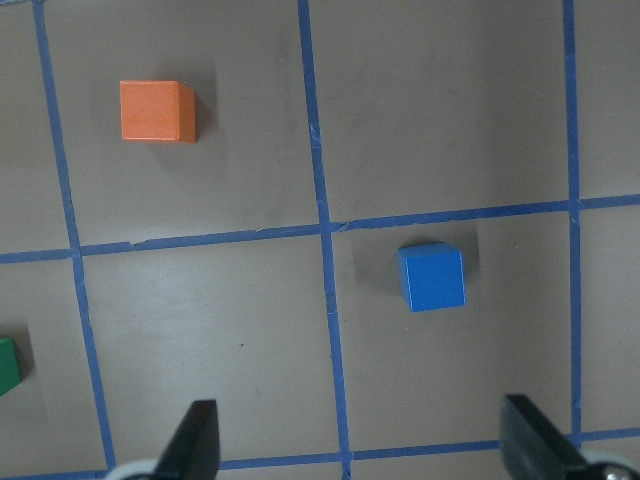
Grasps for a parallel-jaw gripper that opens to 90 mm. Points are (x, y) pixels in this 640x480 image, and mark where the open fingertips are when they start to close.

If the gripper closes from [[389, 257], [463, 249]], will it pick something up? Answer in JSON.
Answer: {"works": true}

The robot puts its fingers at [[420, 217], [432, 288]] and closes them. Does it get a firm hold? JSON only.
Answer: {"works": false, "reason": "finger_hits_object"}

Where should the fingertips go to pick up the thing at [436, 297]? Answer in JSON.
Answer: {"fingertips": [[391, 278], [466, 269]]}

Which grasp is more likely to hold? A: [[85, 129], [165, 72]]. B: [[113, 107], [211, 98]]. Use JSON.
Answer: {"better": "B", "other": "slips"}

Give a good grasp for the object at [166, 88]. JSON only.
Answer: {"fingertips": [[157, 72], [172, 157]]}

